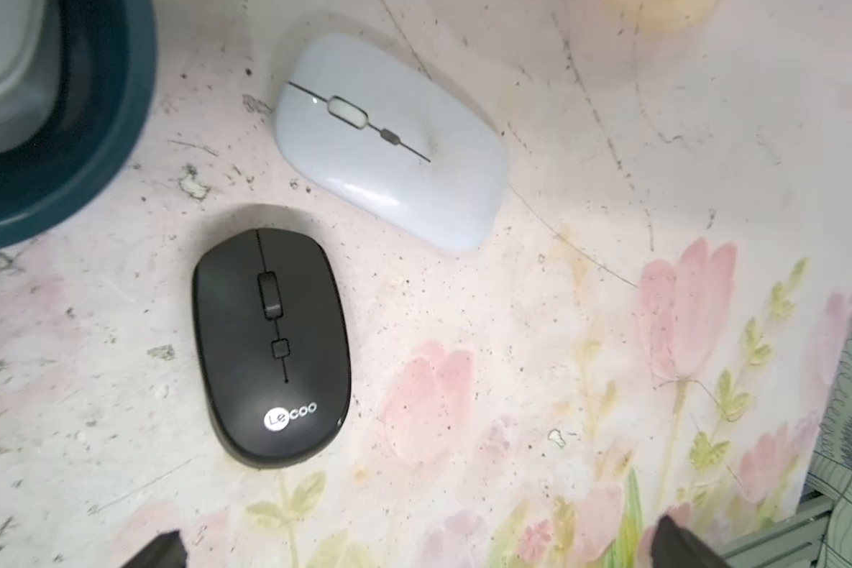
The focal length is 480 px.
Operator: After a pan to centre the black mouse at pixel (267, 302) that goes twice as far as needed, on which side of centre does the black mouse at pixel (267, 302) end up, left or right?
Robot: right
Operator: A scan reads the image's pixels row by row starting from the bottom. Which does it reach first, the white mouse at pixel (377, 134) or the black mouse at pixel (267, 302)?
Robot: the black mouse
